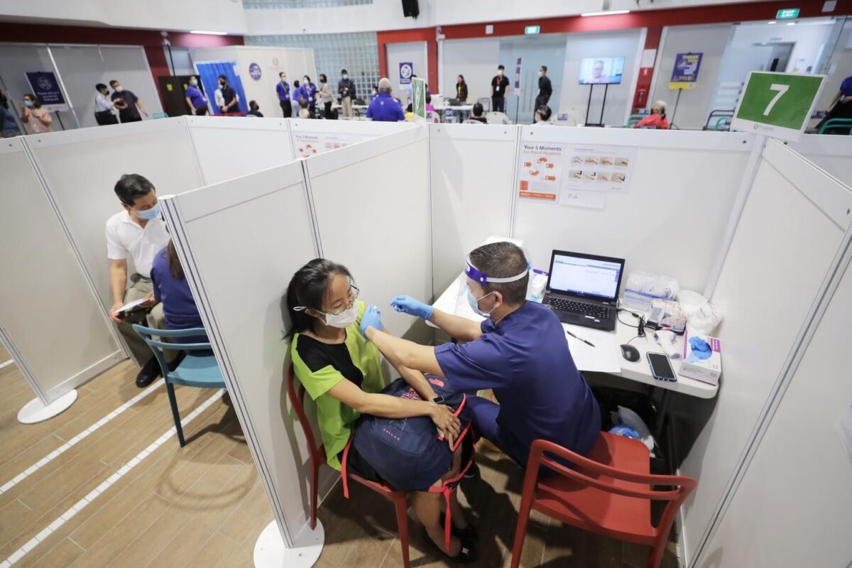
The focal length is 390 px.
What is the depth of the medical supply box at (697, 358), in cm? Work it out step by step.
Edges: (708, 336), (699, 381)
Real span ≈ 19.5 cm
Apparent span = √((708 - 699)² + (381 - 336)²) = 46 px
Distance = focal length × real span / apparent span = 390 × 19.5 / 46 = 165.3 cm
